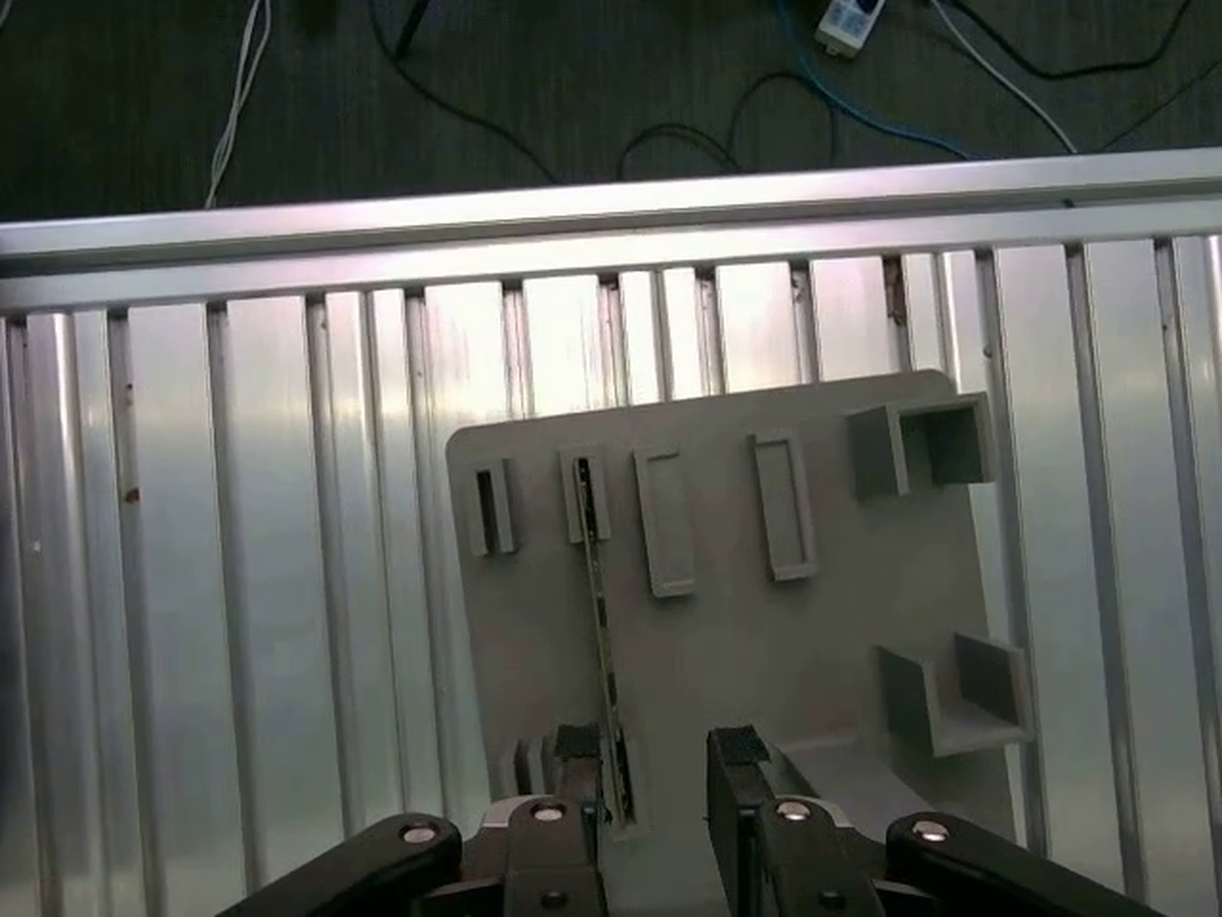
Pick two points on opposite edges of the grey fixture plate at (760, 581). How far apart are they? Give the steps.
Actual span ≈ 20.4 cm
Opposite edges: (478, 685), (984, 618)
Span in the image = √((984 − 478)² + (685 − 618)²) = 510 px
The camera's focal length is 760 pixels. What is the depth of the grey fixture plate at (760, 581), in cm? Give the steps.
Distance from the camera = focal length × actual span ÷ span in the image = 760 × 20.4 ÷ 510 = 30.4 cm
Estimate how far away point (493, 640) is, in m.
0.296
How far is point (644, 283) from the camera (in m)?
0.312
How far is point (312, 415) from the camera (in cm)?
30.6
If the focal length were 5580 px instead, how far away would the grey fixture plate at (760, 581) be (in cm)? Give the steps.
Distance from the camera = focal length × actual span ÷ span in the image = 5580 × 20.4 ÷ 510 = 223.2 cm
